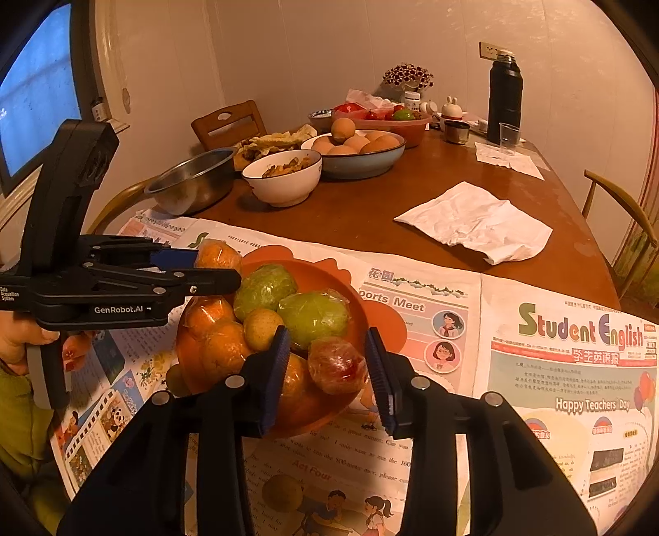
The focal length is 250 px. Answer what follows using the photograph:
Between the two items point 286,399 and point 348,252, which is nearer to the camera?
point 286,399

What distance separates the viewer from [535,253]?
208 mm

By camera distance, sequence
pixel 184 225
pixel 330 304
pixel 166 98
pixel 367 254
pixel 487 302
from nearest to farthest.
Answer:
1. pixel 330 304
2. pixel 487 302
3. pixel 367 254
4. pixel 184 225
5. pixel 166 98

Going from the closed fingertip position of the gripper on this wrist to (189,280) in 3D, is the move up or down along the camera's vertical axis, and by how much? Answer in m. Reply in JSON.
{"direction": "up", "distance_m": 0.031}

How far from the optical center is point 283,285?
0.182 m

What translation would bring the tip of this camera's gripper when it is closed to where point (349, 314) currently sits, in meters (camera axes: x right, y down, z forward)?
(0.014, -0.009, 0.030)

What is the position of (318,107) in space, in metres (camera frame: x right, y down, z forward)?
(-0.038, -0.778, 1.020)

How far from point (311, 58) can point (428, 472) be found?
4.252ft

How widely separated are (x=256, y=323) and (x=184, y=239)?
0.820 ft

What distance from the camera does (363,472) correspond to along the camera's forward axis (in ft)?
0.362

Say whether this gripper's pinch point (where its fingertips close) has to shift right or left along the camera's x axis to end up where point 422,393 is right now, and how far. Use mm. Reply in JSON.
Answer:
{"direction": "right", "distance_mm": 30}

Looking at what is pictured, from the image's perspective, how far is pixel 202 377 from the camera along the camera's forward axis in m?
0.152

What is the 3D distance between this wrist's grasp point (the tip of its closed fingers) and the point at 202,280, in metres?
0.087

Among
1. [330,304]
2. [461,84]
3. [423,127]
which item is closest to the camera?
[330,304]

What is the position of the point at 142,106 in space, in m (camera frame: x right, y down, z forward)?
(-0.820, -0.737, 0.711)

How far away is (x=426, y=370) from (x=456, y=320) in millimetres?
51

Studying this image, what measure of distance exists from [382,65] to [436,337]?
1.097 m

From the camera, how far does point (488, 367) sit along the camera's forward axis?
144mm

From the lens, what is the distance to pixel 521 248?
0.665ft

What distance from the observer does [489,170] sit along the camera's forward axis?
0.390m

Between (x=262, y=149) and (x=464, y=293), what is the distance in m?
0.464

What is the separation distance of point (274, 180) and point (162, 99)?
1113 millimetres

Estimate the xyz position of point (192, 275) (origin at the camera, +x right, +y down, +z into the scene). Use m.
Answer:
(-0.085, 0.002, 0.143)

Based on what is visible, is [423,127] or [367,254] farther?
[423,127]

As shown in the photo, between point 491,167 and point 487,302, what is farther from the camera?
point 491,167

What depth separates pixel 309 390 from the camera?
138 mm

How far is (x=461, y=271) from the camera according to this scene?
21.4 centimetres
